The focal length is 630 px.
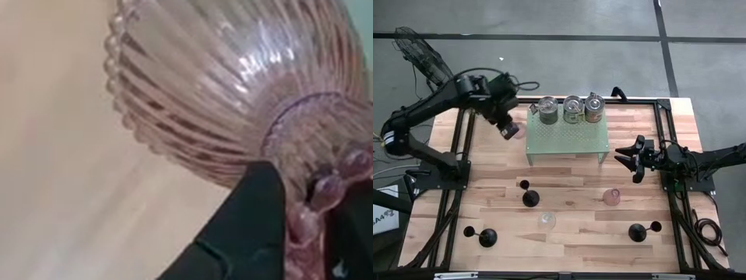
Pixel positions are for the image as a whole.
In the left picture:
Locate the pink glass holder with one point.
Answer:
[259,72]

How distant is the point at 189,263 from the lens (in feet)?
0.239

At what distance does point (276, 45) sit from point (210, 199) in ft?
0.787

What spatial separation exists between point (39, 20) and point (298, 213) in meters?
0.277

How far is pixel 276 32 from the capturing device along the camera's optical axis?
0.425 ft

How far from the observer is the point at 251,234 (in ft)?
0.260

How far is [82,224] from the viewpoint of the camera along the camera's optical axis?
1.188 feet

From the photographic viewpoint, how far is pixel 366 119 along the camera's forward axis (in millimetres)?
108

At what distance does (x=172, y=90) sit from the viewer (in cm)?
13.3

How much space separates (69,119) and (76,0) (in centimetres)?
6.5

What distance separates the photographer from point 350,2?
212mm

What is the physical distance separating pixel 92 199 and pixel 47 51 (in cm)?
8.5

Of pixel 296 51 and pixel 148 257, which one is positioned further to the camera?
pixel 148 257

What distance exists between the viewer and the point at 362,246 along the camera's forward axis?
7.4cm

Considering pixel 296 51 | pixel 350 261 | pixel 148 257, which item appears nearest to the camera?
pixel 350 261

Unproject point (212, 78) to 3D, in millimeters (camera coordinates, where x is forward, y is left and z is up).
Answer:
(131, -6, 13)

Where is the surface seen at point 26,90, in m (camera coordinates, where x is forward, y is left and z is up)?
(0.350, 0.086, 0.027)
